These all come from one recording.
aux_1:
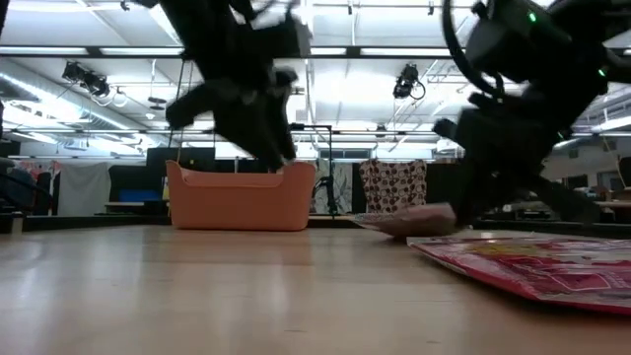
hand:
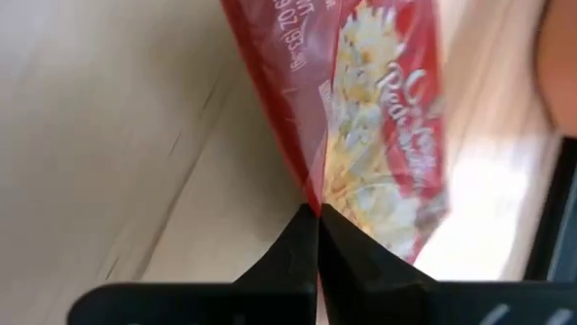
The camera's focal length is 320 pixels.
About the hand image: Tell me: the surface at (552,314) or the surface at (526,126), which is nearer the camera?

The surface at (552,314).

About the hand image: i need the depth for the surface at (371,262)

0.065 m.

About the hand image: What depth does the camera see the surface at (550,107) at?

0.296 m.

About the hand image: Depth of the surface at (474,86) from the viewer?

0.213 m.

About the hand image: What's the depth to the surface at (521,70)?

0.260 m.

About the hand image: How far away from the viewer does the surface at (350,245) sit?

0.074 m.

